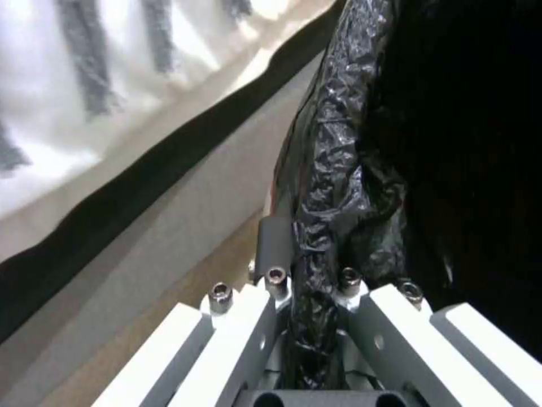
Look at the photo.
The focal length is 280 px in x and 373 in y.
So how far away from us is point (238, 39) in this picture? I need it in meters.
approx. 0.27m
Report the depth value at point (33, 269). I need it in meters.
approx. 0.24m
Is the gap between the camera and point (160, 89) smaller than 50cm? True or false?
true
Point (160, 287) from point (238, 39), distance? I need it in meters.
approx. 0.34m
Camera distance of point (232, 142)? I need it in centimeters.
approx. 43cm
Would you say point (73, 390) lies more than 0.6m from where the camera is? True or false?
false
